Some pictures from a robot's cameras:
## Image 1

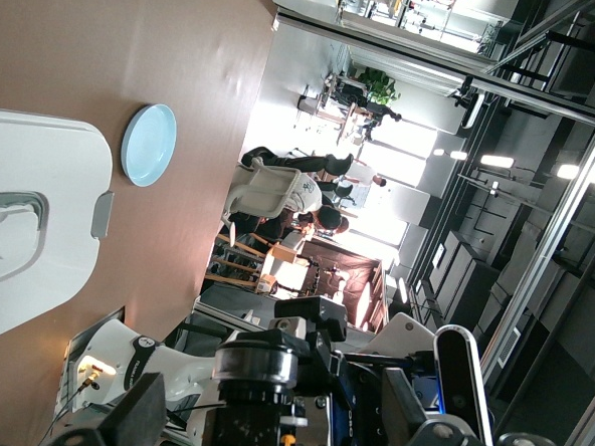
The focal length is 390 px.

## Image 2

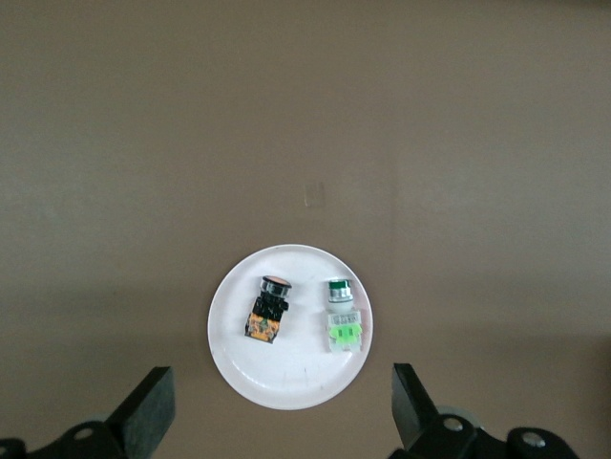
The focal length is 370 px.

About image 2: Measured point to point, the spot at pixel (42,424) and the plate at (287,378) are 10.8in apart.
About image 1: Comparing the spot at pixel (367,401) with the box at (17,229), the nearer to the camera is the spot at pixel (367,401).
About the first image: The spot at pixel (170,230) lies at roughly 44.4in from the camera.
